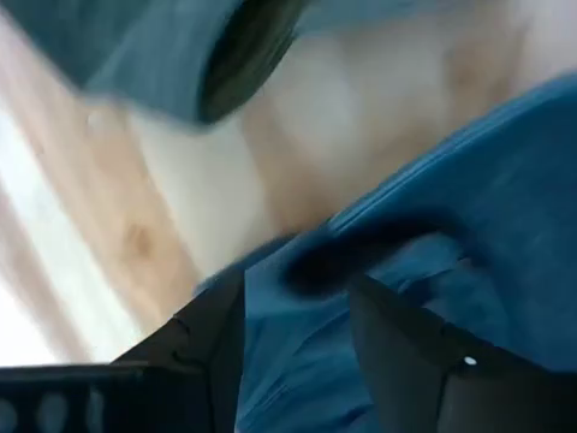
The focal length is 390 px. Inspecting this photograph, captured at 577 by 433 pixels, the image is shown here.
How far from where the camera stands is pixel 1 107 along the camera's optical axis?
189mm

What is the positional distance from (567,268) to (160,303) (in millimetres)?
253

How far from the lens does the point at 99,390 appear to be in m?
0.04

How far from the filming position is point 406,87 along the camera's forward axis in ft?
0.75

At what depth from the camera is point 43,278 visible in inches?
8.62

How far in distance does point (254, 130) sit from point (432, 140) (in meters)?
0.11

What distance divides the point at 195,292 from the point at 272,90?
0.13 m

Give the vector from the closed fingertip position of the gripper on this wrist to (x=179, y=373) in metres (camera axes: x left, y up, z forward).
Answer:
(0.018, -0.001, -0.059)

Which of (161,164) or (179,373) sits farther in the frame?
(161,164)

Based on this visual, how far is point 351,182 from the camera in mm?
238

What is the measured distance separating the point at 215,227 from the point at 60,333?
118 millimetres

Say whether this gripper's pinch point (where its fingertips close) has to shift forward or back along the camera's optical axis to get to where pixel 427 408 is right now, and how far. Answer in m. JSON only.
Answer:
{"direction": "back", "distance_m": 0.044}

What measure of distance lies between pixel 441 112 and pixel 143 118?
17.2cm

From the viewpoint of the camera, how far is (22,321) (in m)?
0.22

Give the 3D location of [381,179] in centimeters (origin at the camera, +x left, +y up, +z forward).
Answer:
(-5.6, 2.2, 24.1)

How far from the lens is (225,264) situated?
23.8 centimetres

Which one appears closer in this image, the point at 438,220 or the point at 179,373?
the point at 179,373

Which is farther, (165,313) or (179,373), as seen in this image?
(165,313)

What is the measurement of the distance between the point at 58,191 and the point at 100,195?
0.02 m

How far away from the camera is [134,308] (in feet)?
0.77

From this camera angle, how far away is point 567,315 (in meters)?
0.26

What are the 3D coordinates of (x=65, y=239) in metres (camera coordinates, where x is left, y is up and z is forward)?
(0.128, -0.013, 0.215)

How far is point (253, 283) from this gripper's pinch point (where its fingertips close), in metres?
0.11

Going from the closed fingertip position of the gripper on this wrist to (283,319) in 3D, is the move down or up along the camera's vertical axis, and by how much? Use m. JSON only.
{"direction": "down", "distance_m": 0.039}

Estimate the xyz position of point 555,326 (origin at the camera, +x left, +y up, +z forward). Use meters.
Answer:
(-0.171, -0.071, 0.257)
